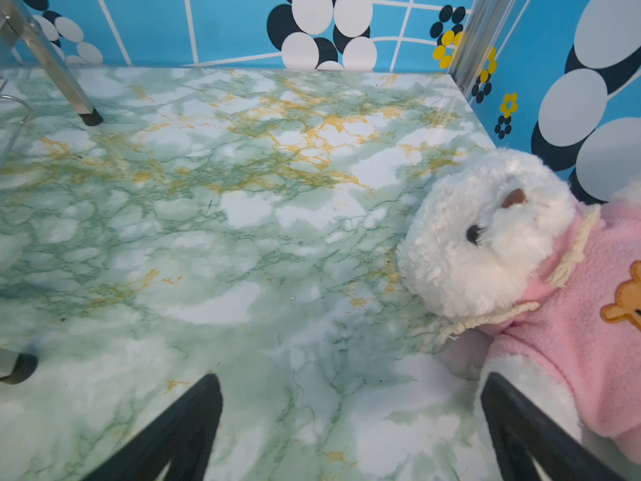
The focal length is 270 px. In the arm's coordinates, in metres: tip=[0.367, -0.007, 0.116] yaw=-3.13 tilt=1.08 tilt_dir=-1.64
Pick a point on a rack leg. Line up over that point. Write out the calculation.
Rack leg: at (29, 37)
Spot straight below the gripper: (324, 411)
Error right in the picture: about -0.249 m
Error up in the picture: about 0.224 m
Picture right, in the arm's axes = (cos(yaw), sin(yaw)) = (cos(-3.13), sin(-3.13)) = (-1.000, -0.012)
Picture up, in the arm's axes = (-sin(yaw), cos(yaw)) = (0.012, -1.000)
Move = error right * picture right + error up * picture up = -0.249 * (-1.000, -0.012) + 0.224 * (0.012, -1.000) = (0.252, -0.221) m
Goal = tip + move = (0.367, -0.007) + (0.252, -0.221) = (0.619, -0.228) m
Distance to move = sqrt(0.252^2 + (-0.221)^2) = 0.335 m
Lined up already (within 0.02 m)? 0.335 >= 0.02, so no
